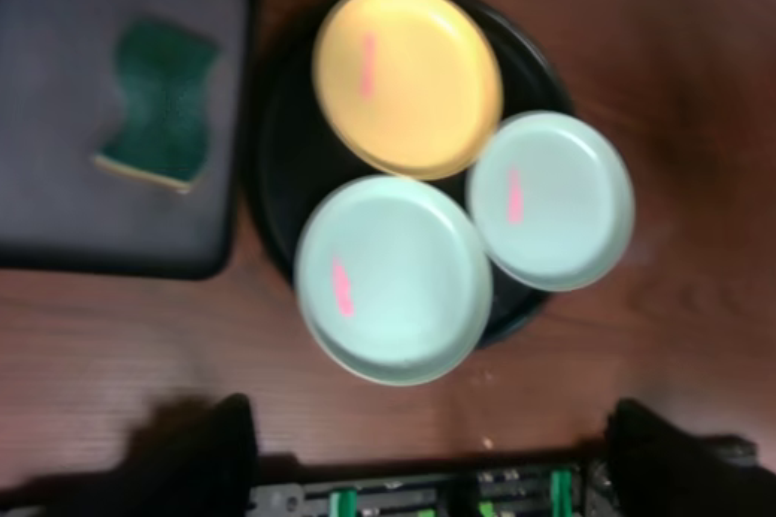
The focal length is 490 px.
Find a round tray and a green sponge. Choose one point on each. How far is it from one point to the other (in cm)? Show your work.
Round tray: at (303, 165), depth ≈ 43.3 cm
Green sponge: at (157, 150), depth ≈ 36.1 cm
Gap across the image ≈ 9.1 cm
Depth gap = 43.3 - 36.1 = 7.2 cm
Total distance = sqrt(gap across the image^2 + depth gap^2) = sqrt(9.1^2 + 7.2^2) = 11.6 cm
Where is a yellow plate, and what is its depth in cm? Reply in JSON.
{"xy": [406, 76], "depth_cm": 47.3}
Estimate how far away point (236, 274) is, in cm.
41.0
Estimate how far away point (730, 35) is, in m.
0.686
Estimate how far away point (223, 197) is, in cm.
40.3
